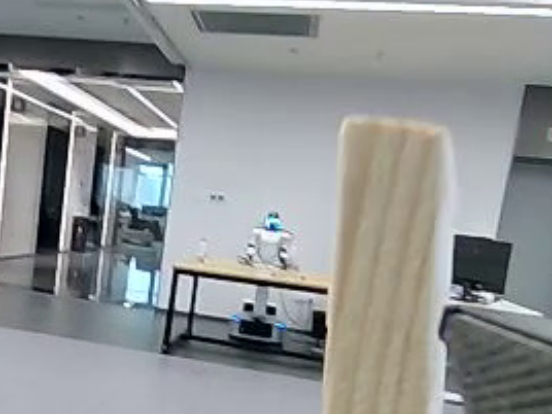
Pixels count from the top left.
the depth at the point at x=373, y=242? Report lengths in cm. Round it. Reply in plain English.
The point at x=373, y=242 sits about 11 cm away.
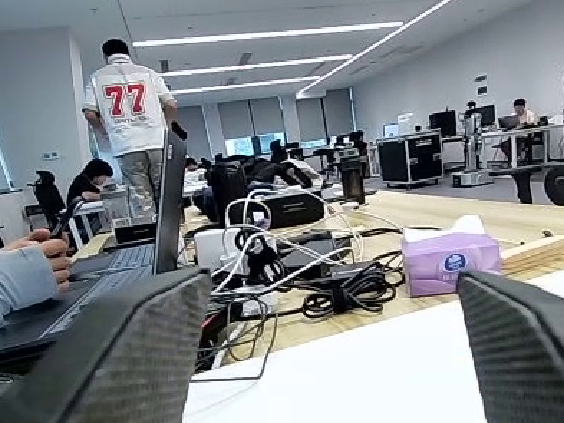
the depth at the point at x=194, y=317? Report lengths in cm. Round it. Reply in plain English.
The point at x=194, y=317 sits about 9 cm away.
